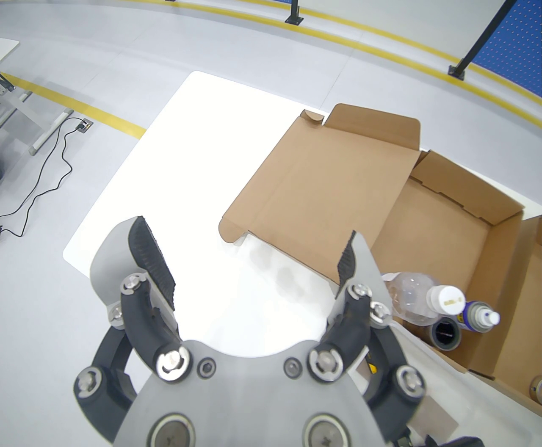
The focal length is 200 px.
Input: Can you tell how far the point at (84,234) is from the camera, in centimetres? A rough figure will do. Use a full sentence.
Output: In this image, the depth of the point at (84,234) is roughly 45 centimetres.
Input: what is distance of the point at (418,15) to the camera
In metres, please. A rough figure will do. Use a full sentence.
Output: Measured from the camera, the point at (418,15) is 1.65 metres away.
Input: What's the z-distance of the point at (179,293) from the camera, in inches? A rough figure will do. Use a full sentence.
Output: From where the picture was taken, the point at (179,293) is about 16 inches away.
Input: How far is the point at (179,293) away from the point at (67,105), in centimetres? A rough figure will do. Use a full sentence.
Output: The 3D distance between the point at (179,293) and the point at (67,105) comes to 228 centimetres.
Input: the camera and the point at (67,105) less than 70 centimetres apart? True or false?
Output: false
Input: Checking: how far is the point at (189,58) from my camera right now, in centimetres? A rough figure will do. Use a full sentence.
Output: The point at (189,58) appears at a camera distance of 169 centimetres.
